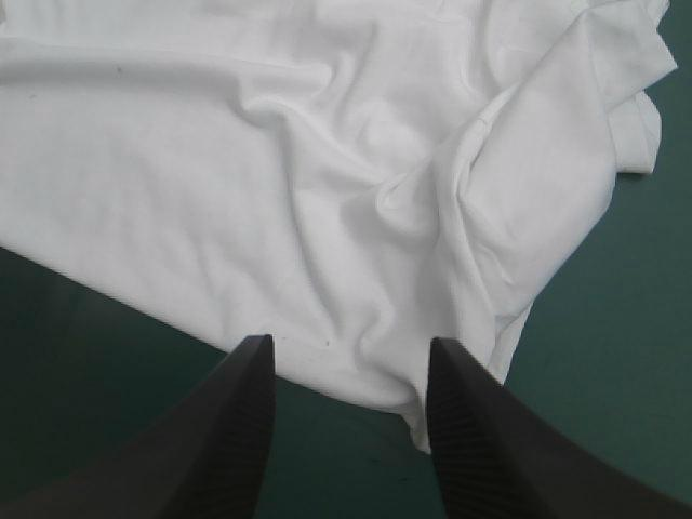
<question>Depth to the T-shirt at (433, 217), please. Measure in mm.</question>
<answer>around 290 mm</answer>
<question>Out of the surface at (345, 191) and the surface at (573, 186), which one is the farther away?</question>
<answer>the surface at (345, 191)</answer>
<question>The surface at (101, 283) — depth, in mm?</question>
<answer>around 343 mm</answer>
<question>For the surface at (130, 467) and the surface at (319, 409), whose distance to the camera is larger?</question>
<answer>the surface at (319, 409)</answer>
